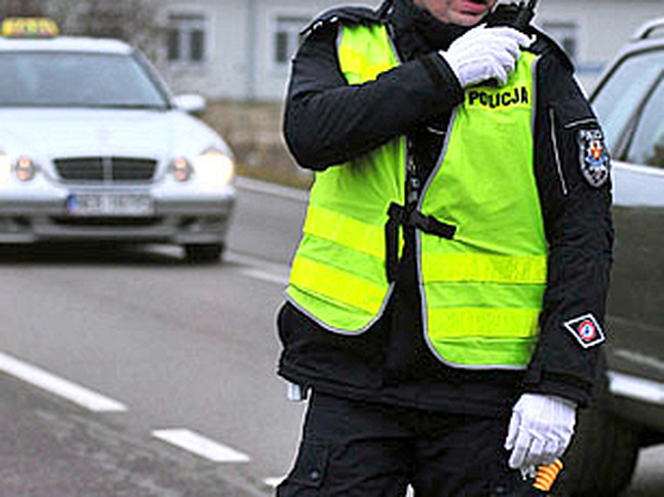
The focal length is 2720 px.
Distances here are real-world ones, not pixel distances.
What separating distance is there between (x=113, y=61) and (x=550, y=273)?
14.9 metres

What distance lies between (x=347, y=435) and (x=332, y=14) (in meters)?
0.76

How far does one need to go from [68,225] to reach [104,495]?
878cm

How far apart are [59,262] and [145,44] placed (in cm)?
3073

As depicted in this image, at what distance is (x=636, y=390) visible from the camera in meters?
8.91

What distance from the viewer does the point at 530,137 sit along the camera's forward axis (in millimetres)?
4676

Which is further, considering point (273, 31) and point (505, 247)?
point (273, 31)

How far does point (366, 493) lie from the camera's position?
463 centimetres

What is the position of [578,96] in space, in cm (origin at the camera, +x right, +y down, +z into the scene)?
(43, -27, 475)

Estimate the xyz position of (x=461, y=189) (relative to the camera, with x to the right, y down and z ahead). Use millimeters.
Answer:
(220, -101, 4623)

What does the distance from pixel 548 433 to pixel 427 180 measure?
0.48 meters

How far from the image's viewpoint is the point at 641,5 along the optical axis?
74.7 m

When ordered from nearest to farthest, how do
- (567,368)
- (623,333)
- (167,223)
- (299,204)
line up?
(567,368) → (623,333) → (167,223) → (299,204)

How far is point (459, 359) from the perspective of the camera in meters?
4.60

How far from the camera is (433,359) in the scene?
462 centimetres

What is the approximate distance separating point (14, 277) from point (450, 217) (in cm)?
1275

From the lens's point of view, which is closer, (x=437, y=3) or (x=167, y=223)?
(x=437, y=3)

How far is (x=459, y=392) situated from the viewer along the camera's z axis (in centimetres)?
462

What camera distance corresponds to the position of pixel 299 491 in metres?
4.66

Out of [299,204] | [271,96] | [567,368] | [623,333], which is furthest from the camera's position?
[271,96]

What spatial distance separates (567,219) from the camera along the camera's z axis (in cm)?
468

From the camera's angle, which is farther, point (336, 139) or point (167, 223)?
point (167, 223)

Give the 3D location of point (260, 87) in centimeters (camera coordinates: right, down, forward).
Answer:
(-191, -432, 7273)
